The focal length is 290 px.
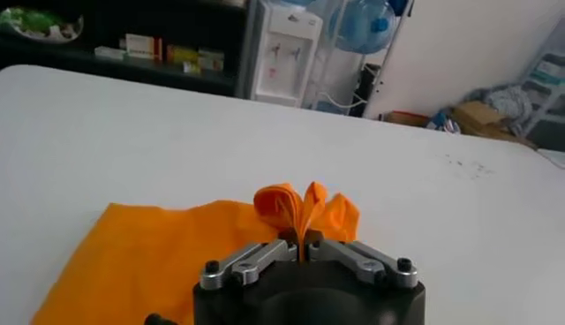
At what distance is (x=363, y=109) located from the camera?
1.88m

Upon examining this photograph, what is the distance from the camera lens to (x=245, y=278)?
157 millimetres

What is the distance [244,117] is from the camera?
21.64 inches

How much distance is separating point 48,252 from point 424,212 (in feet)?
1.50

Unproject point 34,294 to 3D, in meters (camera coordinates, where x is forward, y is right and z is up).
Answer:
(0.226, -0.196, -0.101)

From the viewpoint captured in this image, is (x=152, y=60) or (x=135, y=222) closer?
(x=135, y=222)

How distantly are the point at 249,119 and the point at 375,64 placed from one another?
1.58 metres

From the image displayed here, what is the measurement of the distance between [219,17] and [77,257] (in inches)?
66.05

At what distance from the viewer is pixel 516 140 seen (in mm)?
2145

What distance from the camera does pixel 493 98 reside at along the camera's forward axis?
86.48 inches

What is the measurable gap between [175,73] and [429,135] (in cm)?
132.7

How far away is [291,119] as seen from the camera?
1.938ft

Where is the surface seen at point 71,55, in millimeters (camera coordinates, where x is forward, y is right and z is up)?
(1418, -1059, 542)

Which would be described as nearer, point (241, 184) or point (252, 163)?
point (241, 184)

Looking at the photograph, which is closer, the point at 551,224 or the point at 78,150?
the point at 78,150

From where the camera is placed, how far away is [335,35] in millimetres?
1544

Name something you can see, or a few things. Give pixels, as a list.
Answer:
- bunched orange cloth (305, 205)

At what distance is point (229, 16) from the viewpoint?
1.64 meters
